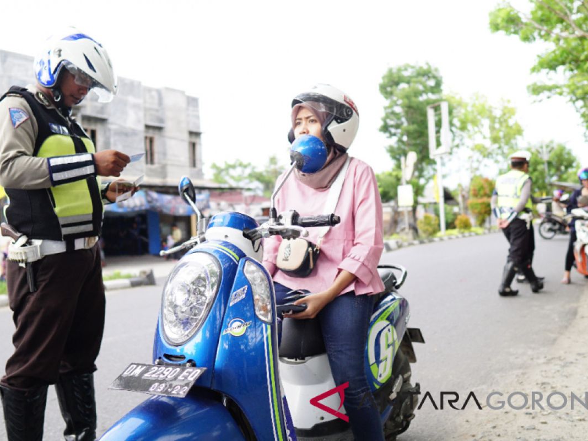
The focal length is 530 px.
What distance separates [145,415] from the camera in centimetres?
140

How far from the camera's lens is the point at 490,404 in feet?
10.7

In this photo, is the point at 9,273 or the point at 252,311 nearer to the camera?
the point at 252,311

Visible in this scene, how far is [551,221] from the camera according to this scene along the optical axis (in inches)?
656

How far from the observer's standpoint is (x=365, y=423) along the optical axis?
2093 millimetres

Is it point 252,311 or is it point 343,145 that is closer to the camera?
point 252,311

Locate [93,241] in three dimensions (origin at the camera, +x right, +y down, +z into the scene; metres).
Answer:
(-0.91, 0.10, 2.42)

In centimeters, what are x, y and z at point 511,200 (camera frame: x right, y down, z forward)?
(272, -25, 670)

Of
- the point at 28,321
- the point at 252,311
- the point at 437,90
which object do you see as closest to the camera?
the point at 252,311

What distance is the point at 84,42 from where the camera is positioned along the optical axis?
90.7 inches

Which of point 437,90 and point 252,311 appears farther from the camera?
point 437,90

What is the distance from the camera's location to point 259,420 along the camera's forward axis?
1557 millimetres

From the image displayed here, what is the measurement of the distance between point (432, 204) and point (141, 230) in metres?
22.8

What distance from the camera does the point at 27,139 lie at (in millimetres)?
2181

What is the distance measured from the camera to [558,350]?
167 inches

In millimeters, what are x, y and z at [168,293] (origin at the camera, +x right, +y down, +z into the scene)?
(-369, 216, 1577)

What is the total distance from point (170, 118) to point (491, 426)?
22.2 meters

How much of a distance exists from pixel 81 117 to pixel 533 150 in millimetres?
41092

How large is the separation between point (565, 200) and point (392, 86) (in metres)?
28.0

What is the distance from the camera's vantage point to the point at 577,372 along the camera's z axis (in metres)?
3.58

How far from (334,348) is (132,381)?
2.89ft

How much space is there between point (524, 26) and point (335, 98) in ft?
26.5

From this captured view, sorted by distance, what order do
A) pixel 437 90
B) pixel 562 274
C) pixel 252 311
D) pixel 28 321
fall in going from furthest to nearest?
1. pixel 437 90
2. pixel 562 274
3. pixel 28 321
4. pixel 252 311
